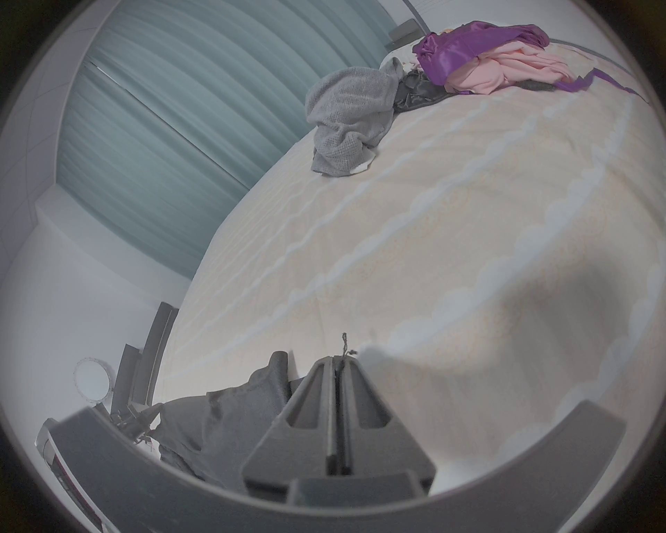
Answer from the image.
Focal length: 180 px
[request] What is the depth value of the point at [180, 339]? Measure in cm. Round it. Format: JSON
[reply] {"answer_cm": 45}
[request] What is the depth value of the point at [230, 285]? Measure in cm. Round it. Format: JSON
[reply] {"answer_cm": 32}
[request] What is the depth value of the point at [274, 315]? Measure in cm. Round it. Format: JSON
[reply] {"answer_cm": 18}
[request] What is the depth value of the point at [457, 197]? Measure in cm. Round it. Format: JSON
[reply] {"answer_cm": 11}
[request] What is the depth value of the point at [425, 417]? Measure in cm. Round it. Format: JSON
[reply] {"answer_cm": 6}
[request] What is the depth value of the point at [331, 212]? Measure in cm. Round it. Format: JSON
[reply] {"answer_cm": 21}
